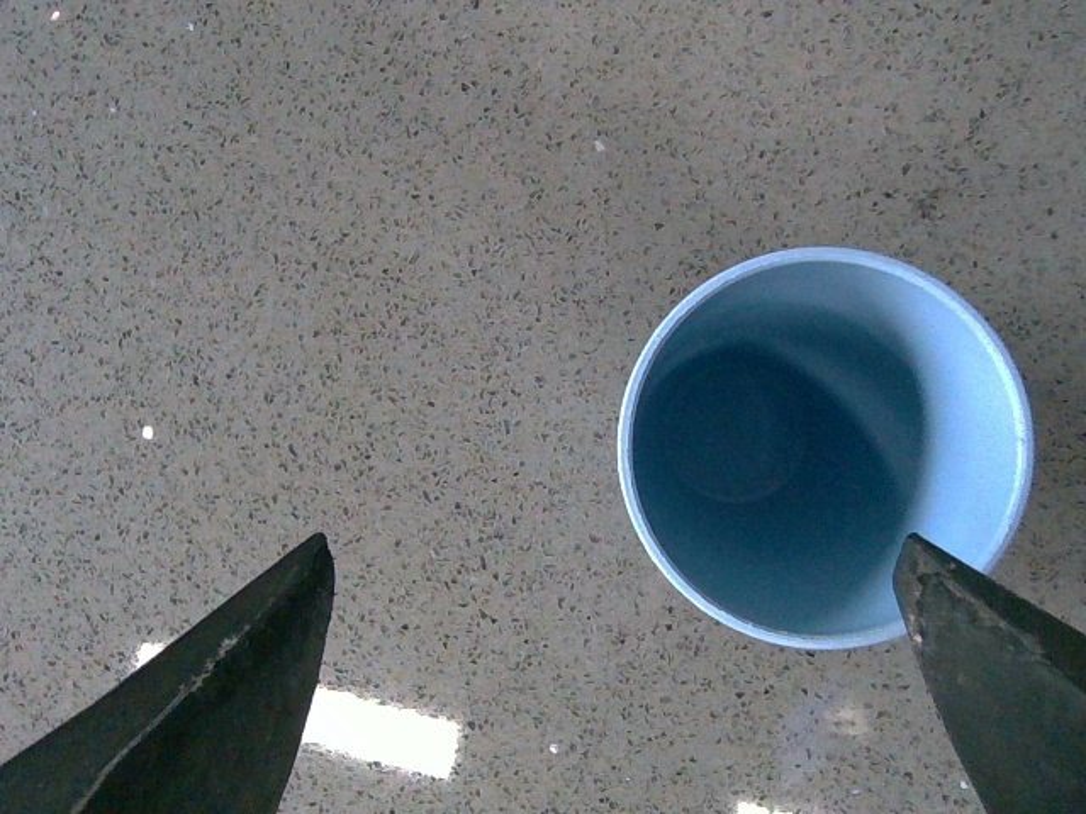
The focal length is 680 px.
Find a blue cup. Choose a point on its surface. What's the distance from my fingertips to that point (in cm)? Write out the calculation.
Where the fingertips would meet: pixel (600, 559), depth ≈ 10.2 cm
Blue cup: pixel (823, 406), depth ≈ 22.8 cm
Ahead = object depth - fingertip depth = 22.8 - 10.2 = 12.6 cm
Right of the fingertips ≈ 8.6 cm
Down from the fingertips ≈ -2.5 cm
Total distance = √(ahead² + right² + down²) = √(12.6² + 8.6² + (-2.5)²) = 15.5 cm
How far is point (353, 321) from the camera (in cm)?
25.2
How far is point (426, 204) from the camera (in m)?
0.250
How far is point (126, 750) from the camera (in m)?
0.060
